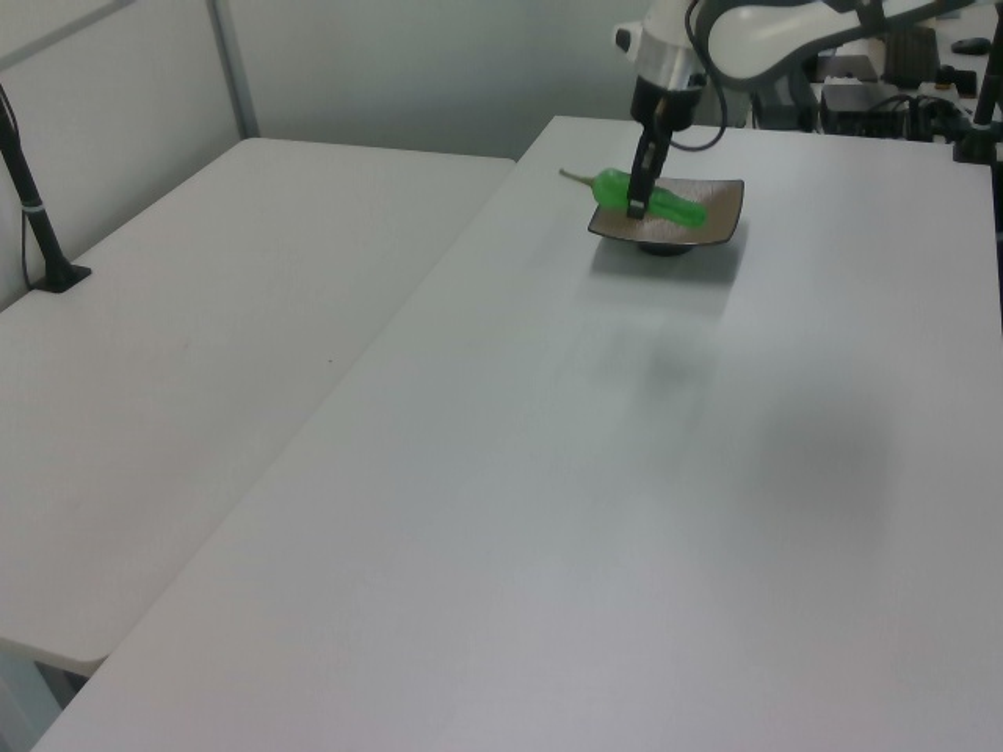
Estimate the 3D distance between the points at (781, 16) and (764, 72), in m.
0.05
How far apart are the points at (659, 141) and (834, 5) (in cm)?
27.6
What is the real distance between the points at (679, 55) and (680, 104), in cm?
6.1
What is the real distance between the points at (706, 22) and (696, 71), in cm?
12.4
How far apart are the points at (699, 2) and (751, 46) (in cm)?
12.0
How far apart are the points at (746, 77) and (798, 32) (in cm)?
6.1
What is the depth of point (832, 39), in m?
0.87
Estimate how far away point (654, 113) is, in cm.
107.9
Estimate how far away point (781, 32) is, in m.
0.88
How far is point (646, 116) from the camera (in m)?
1.09
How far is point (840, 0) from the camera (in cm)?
85.2
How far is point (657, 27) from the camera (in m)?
1.02
